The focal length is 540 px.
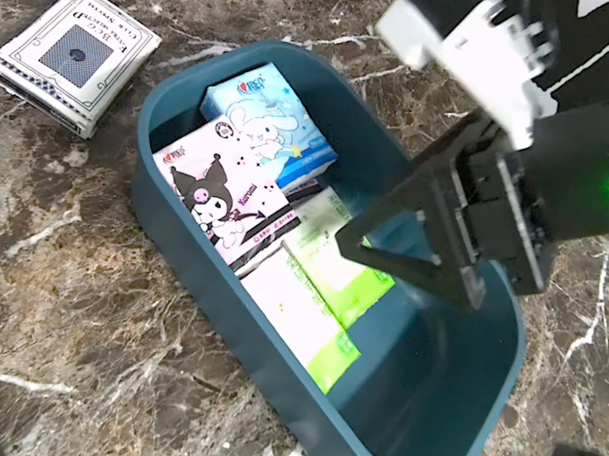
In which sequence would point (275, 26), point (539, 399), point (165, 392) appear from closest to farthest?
point (165, 392)
point (539, 399)
point (275, 26)

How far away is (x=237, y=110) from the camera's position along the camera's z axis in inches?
12.48

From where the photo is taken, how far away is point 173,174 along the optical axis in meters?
0.275

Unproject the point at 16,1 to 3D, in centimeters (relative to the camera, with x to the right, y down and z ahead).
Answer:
(-19.3, -14.3, 34.1)

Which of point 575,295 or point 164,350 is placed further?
point 575,295

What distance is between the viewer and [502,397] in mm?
320

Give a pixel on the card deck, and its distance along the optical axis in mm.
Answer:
(76, 59), 321 mm

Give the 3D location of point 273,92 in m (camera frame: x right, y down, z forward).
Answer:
(-0.020, -0.082, 0.334)

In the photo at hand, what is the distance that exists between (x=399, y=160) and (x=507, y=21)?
5.51 inches

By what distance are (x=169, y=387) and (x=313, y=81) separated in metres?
0.208

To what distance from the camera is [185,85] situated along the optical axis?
0.978 feet

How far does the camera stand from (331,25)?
1.645 ft

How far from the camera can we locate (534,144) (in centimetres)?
24.8

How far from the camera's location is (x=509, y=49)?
0.802 feet

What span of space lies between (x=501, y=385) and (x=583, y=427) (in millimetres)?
152

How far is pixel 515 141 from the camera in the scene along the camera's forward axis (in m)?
0.248

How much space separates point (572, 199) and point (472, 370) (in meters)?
0.155

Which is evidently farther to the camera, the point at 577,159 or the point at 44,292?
the point at 44,292
